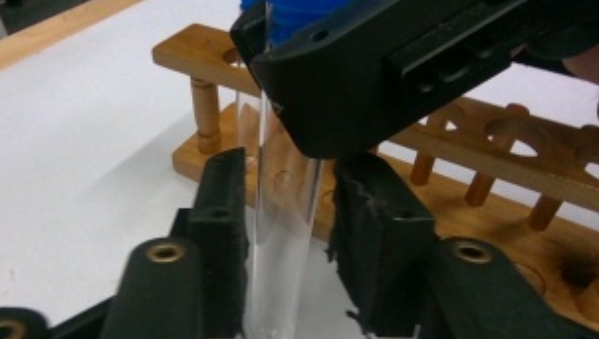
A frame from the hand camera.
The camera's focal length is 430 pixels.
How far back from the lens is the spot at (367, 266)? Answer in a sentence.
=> The camera is 80 millimetres from the spot at (367, 266).
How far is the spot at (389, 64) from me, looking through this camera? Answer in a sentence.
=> It's roughly 73 millimetres from the lens.
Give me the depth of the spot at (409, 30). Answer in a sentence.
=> The depth is 73 millimetres.
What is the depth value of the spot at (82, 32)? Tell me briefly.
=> Maybe 400 millimetres.
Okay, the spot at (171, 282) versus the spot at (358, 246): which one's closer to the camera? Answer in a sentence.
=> Pretty sure it's the spot at (171, 282).
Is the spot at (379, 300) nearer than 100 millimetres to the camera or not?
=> Yes.
